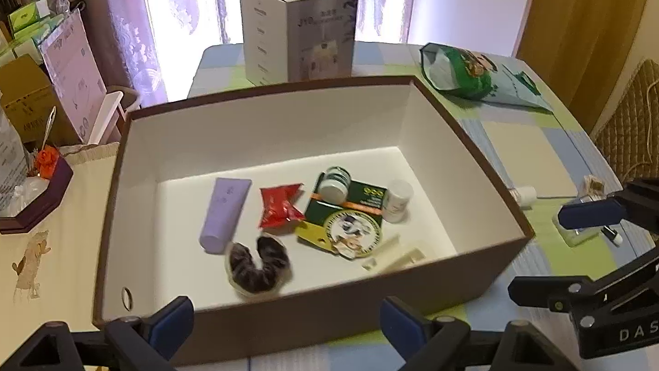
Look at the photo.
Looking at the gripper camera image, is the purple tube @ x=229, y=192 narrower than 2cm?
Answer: No.
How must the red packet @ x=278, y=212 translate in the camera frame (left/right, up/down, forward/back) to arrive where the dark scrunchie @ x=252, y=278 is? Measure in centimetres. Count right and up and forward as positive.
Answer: [-2.1, -6.0, -6.0]
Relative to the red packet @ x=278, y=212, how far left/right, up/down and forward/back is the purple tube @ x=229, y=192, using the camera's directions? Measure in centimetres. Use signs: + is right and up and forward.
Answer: [-5.7, 2.5, 3.1]
